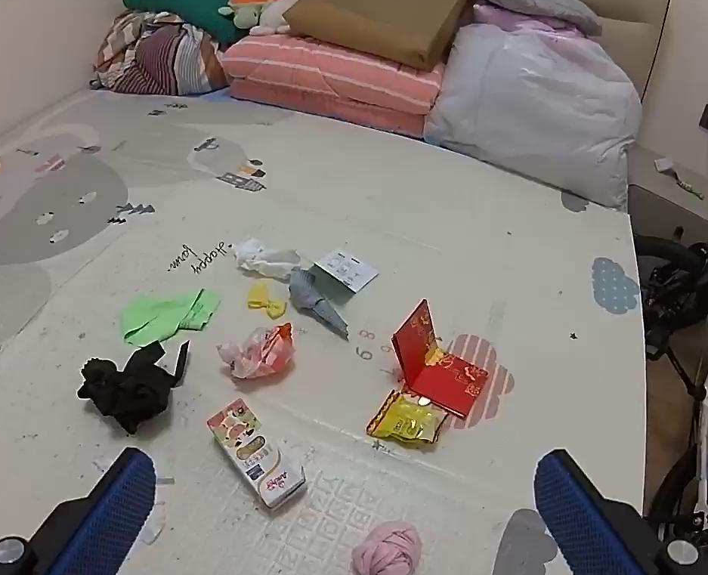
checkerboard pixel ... no checkerboard in view
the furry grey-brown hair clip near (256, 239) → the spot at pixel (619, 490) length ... furry grey-brown hair clip not found
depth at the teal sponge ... can't see any teal sponge
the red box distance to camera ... 60.7 centimetres
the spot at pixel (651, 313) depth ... 122.3 centimetres
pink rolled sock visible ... yep
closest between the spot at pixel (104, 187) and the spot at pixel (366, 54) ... the spot at pixel (104, 187)
